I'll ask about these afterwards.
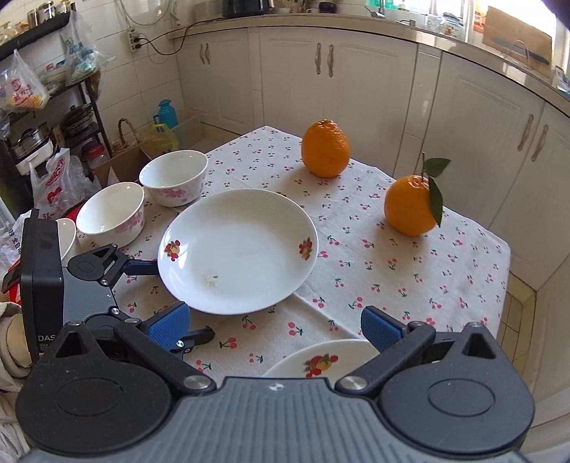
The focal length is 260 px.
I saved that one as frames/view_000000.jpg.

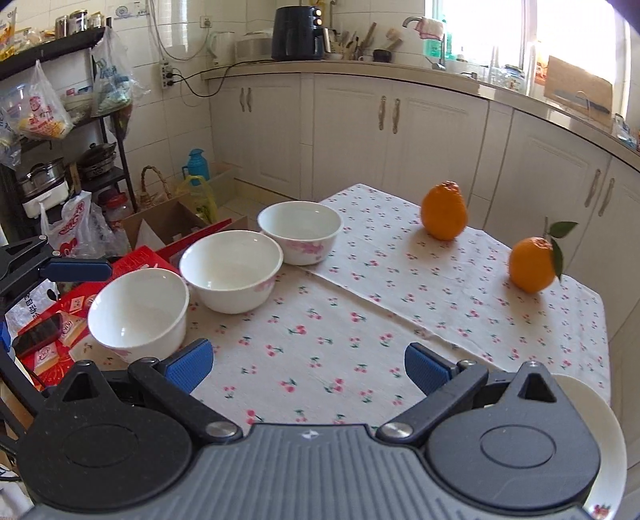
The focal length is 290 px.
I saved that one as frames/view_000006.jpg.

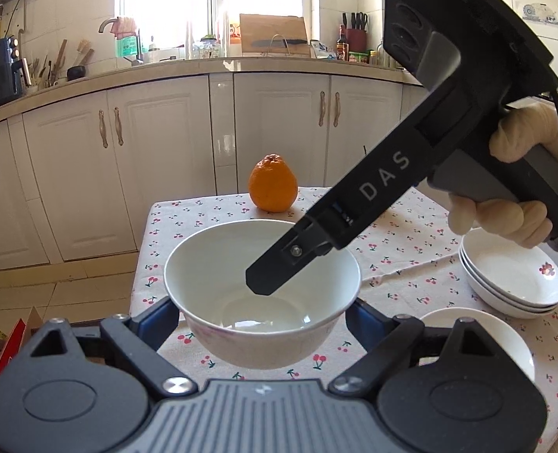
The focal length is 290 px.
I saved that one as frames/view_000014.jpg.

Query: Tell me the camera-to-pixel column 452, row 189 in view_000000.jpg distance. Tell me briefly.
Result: It's about 83.0 centimeters away.
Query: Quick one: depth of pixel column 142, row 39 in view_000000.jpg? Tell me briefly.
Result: It's about 114.8 centimeters away.
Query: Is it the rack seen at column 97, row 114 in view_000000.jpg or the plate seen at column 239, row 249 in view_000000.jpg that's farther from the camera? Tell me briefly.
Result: That's the rack.
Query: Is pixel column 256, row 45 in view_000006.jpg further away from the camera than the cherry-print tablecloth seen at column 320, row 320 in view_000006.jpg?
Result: Yep.
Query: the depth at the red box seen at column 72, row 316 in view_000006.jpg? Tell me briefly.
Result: Estimated at 47.7 centimeters.
